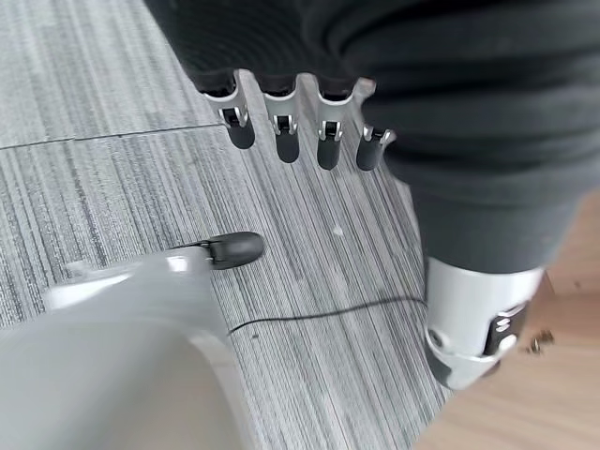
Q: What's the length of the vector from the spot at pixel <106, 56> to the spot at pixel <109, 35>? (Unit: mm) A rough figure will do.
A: 55mm
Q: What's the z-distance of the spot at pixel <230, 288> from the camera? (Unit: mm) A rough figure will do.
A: 621mm
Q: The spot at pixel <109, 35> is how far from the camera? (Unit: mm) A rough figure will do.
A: 627mm
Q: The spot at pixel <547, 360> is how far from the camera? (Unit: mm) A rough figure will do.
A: 680mm
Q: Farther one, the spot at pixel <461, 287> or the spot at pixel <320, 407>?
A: the spot at pixel <320, 407>
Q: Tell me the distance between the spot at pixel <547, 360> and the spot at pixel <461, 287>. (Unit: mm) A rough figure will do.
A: 846mm
